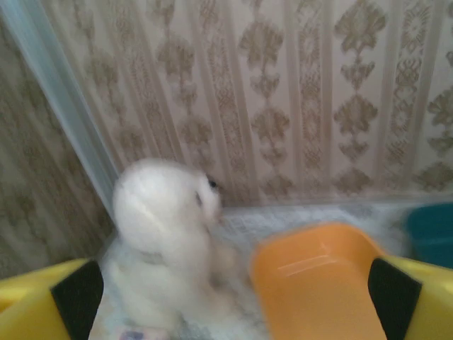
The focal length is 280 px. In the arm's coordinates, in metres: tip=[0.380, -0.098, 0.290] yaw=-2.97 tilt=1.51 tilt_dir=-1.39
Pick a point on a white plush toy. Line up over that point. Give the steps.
White plush toy: at (166, 227)
Going straight down, the gripper lands: below the picture
Gap right in the picture ~ -0.086 m
Gap up in the picture ~ 0.155 m
Picture right, in the arm's axes = (cos(yaw), sin(yaw)) = (cos(-2.97), sin(-2.97)) = (-0.985, -0.171)
Picture up, in the arm's axes = (-sin(yaw), cos(yaw)) = (0.171, -0.985)
Move = gap right * picture right + gap up * picture up = -0.086 * (-0.985, -0.171) + 0.155 * (0.171, -0.985) = (0.111, -0.138) m
Target = tip + move = (0.380, -0.098) + (0.111, -0.138) = (0.491, -0.236) m
Length of the move = sqrt(0.111**2 + (-0.138)**2) = 0.177 m
Lined up before the move (within 0.02 m)? 0.177 >= 0.02, so no
